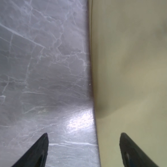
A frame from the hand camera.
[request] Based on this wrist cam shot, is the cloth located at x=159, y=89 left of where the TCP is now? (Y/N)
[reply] N
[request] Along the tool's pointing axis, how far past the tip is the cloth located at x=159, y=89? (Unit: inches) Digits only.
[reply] 1.9
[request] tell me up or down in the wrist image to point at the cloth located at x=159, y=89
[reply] up
